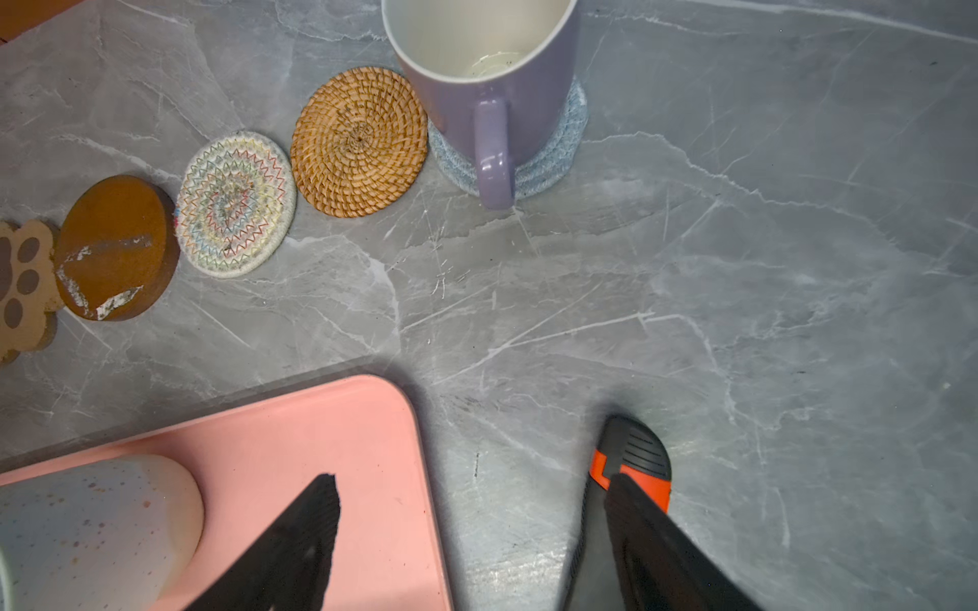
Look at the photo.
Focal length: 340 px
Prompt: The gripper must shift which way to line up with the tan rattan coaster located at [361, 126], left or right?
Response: left

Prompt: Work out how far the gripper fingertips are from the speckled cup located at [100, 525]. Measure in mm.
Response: about 217 mm

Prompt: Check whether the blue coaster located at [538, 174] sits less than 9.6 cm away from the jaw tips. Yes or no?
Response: no

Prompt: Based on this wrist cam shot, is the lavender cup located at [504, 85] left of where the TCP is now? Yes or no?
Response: no

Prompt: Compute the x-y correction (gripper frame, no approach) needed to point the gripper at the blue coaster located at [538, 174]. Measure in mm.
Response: right 41 mm; up 54 mm

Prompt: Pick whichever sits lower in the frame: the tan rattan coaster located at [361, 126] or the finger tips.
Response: the finger tips

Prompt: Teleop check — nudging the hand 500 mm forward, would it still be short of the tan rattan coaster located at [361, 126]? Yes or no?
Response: no

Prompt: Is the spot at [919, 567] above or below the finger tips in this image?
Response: below

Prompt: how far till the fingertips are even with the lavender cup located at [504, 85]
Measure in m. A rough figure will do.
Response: about 0.10 m

